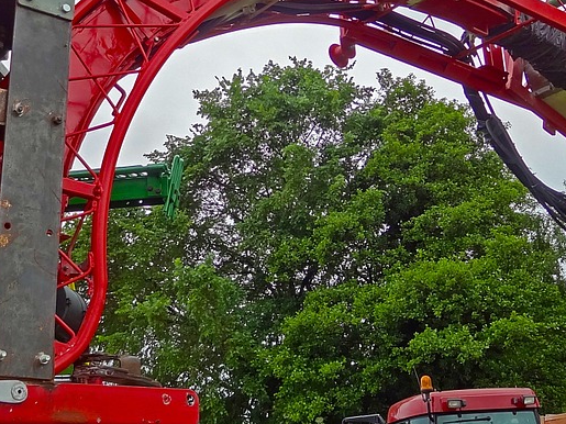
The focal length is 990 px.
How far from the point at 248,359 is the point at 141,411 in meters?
20.3

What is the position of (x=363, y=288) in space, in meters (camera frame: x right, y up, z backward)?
(1.86, -1.74, -23.15)

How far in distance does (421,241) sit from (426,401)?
1520 centimetres

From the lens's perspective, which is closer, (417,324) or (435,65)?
(435,65)

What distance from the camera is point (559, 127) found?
350 inches

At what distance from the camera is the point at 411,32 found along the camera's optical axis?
27.1 ft

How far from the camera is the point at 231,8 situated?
21.5 feet

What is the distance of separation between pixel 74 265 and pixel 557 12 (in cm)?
476

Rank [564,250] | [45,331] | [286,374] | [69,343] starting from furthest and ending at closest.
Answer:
[564,250], [286,374], [69,343], [45,331]

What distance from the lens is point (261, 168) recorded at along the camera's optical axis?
27342mm

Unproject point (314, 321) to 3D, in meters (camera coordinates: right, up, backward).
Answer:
(0.72, -2.44, -22.69)

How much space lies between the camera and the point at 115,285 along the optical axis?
2662 cm

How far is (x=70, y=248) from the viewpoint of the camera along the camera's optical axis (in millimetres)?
5124

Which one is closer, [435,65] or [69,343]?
[69,343]

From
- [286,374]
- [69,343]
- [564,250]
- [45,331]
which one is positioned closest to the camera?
[45,331]

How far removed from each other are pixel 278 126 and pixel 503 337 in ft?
29.8

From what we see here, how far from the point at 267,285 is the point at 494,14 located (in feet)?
60.8

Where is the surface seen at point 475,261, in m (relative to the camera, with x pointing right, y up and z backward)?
(4.35, -1.11, -22.52)

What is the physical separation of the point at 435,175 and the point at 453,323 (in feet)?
14.8

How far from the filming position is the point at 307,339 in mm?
23039

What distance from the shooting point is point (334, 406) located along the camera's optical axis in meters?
22.4

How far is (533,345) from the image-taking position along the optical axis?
868 inches
